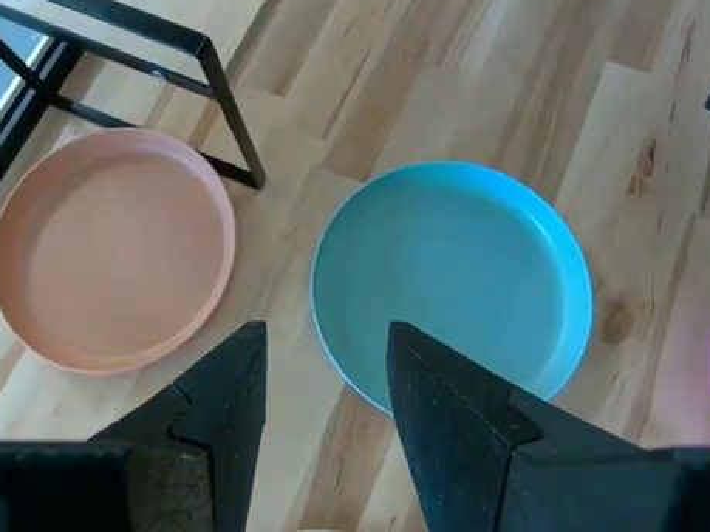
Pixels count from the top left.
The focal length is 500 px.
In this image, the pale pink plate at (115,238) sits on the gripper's left.
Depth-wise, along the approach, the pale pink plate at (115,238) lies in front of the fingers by 273 millimeters.
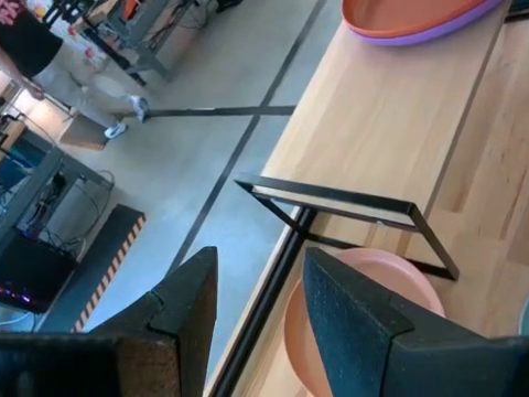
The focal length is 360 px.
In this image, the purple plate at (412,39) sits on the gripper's right.
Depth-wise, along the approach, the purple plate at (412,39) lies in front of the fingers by 317 millimeters.
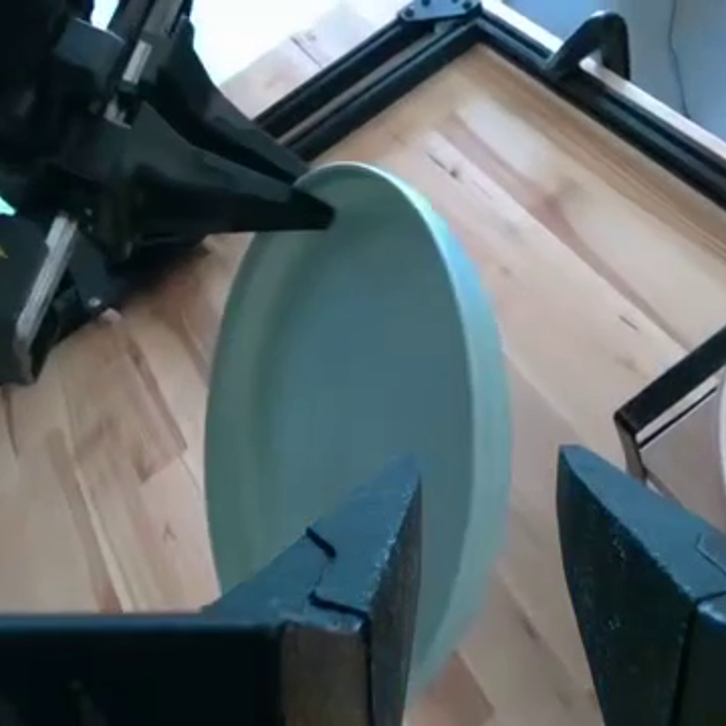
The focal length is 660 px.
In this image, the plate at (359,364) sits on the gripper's left.
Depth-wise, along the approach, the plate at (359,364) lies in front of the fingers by 127 millimeters.
